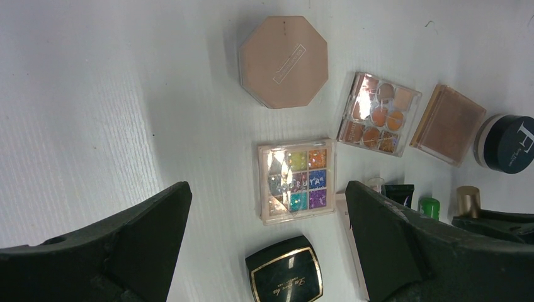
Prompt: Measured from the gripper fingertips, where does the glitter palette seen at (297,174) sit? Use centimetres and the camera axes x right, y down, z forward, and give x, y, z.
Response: (2.5, 0.2, 9.3)

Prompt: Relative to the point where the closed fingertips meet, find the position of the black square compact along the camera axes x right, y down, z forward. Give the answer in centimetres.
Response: (1.4, 8.8, 9.5)

